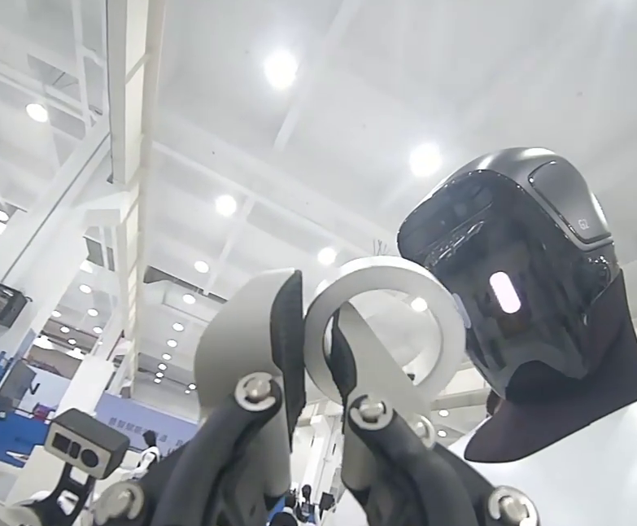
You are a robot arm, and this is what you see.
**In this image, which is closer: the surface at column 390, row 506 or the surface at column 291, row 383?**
The surface at column 390, row 506.

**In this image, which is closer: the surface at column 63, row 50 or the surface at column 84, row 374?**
The surface at column 63, row 50.

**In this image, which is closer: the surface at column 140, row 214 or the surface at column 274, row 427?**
The surface at column 274, row 427.

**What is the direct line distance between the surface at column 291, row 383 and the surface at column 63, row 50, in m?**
Approx. 6.22 meters.

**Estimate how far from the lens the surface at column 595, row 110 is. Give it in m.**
Approx. 4.38 meters.

